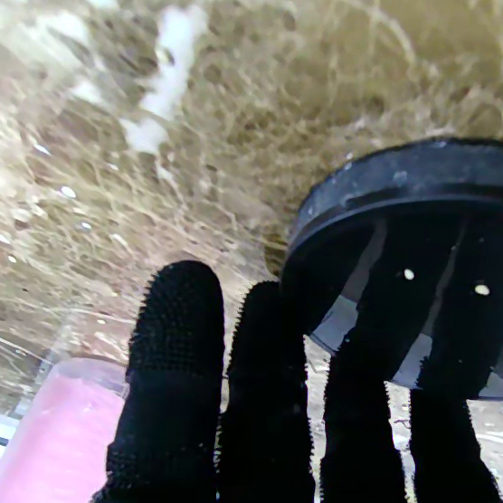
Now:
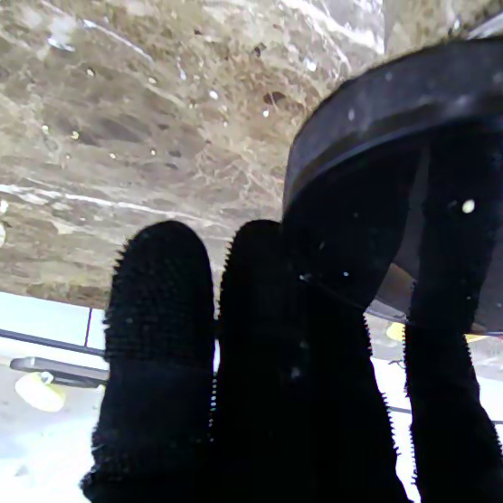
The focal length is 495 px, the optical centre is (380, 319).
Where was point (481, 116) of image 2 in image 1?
moved
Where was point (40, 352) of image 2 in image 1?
out of view
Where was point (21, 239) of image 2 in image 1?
hidden
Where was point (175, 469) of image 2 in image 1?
on the gripper
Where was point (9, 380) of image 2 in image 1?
out of view
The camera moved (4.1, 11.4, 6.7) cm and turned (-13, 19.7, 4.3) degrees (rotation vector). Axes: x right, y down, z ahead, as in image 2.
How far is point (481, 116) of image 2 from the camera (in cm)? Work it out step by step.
Same point in image 1: it moved, so can't triangulate
Depth by eye ≈ 7.4 cm
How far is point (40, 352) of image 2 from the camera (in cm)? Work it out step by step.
Same point in image 1: out of view, so can't triangulate
Depth by eye ≈ 51.6 cm
